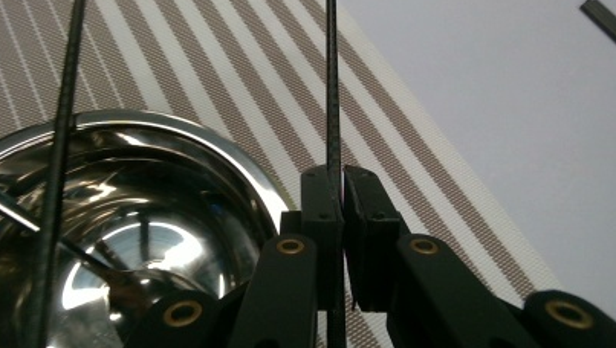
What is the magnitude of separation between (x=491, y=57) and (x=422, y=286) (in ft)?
0.78

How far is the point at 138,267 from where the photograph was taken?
144 millimetres

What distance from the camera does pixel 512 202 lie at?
0.20m

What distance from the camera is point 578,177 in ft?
0.69

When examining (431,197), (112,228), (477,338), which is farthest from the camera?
(431,197)

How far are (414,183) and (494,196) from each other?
49 mm

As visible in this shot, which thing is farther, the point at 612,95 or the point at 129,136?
the point at 612,95

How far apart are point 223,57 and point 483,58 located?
182 millimetres

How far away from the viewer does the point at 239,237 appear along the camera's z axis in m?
0.14

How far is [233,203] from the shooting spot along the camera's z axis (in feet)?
0.45

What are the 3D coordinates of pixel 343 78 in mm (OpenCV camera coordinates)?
(23, -62, 214)

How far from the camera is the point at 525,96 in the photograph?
0.751ft

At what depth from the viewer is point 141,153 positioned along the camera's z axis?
137mm

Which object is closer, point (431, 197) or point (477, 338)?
point (477, 338)

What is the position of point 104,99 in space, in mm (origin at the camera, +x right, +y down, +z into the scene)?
(-116, -42, 187)

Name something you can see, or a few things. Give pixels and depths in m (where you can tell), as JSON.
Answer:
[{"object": "steel bowl", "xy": [136, 222], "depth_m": 0.154}, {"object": "thin black rod", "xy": [332, 90]}]

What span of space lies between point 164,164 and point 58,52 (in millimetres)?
123

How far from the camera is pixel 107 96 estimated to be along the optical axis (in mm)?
188
